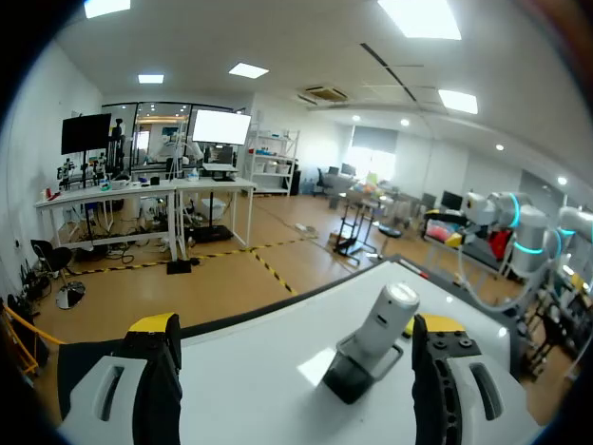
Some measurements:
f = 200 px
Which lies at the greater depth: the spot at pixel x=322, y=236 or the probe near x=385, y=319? spot at pixel x=322, y=236
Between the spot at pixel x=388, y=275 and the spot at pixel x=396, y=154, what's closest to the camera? spot at pixel x=388, y=275
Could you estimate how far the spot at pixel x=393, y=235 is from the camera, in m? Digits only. 2.32
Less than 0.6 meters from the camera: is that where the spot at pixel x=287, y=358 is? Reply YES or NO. YES.
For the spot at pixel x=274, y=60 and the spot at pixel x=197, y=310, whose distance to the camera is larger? spot at pixel x=274, y=60
